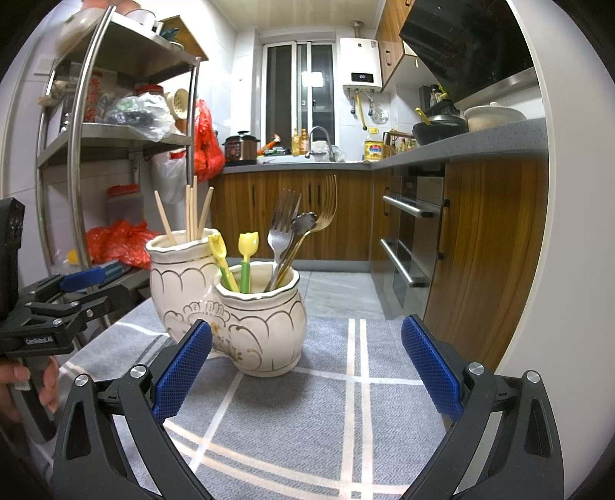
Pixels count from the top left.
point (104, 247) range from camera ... 20 in
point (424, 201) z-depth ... 25 in
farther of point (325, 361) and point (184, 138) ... point (184, 138)
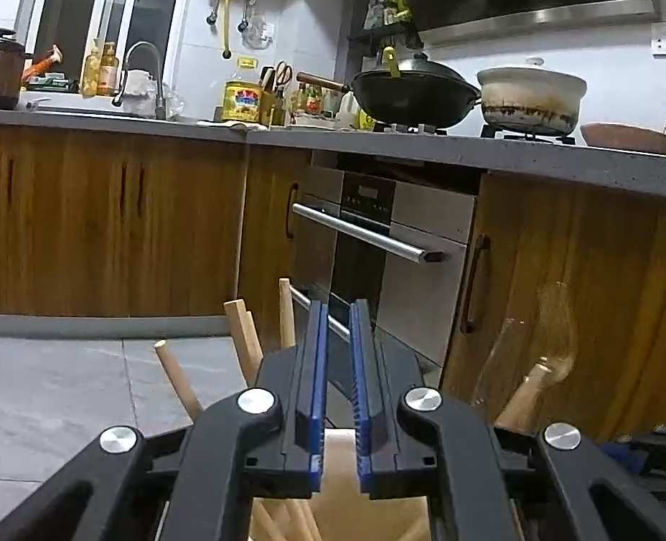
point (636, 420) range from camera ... 16 in
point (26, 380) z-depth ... 42 in
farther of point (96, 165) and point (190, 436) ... point (96, 165)
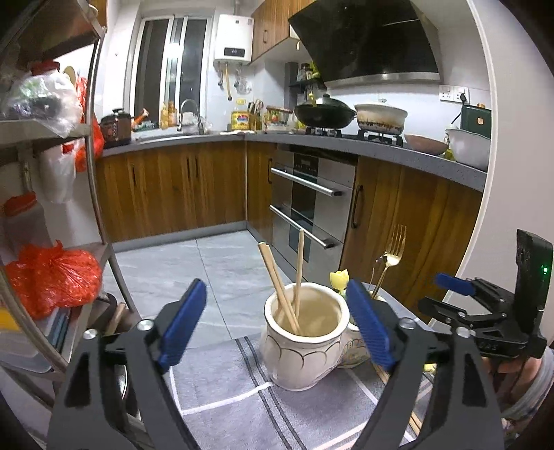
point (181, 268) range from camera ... 50 in
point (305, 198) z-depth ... 37 in
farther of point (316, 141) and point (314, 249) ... point (314, 249)
